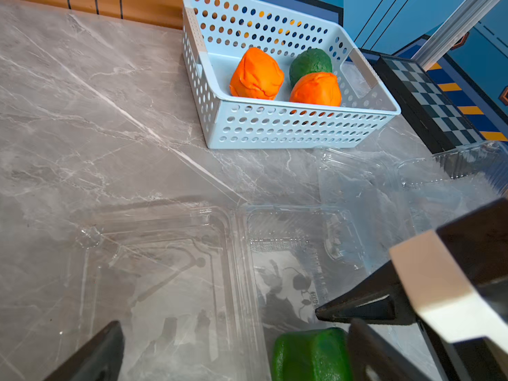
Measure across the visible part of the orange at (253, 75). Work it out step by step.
Real size: about 6.5 cm
Edges: (237, 67), (279, 89)
Size in the image = sqrt((279 - 237)^2 + (89 - 67)^2) = 47 px
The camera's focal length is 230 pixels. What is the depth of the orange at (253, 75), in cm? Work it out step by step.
Distance from the camera = focal length * real size / size in the image = 230 * 6.5 / 47 = 31.8 cm
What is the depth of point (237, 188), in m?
0.281
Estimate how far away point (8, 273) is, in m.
0.174
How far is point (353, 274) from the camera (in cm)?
28.0
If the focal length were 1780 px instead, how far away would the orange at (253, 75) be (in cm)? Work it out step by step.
Distance from the camera = focal length * real size / size in the image = 1780 * 6.5 / 47 = 246.2 cm
